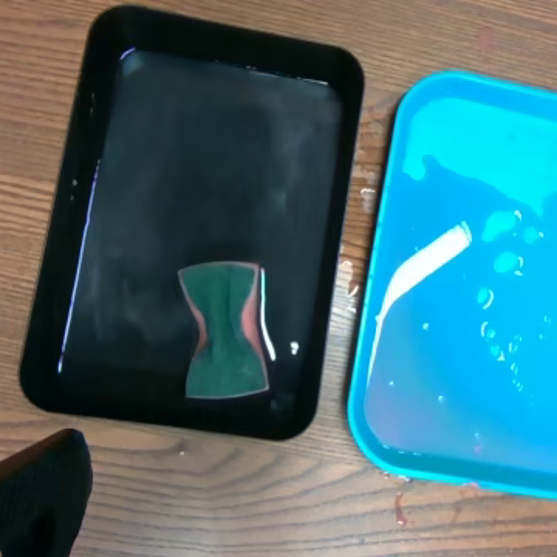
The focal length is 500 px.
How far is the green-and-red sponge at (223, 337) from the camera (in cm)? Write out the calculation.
Actual size ≈ 9.1 cm
Endpoints: (219, 261), (227, 399)
Size in pixels = √((227 - 219)² + (399 - 261)²) = 138 px
Depth = focal length × actual size / size in pixels = 500 × 9.1 / 138 = 33.0 cm
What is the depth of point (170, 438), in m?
0.351
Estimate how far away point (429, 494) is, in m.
0.369
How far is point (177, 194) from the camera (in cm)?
36.3
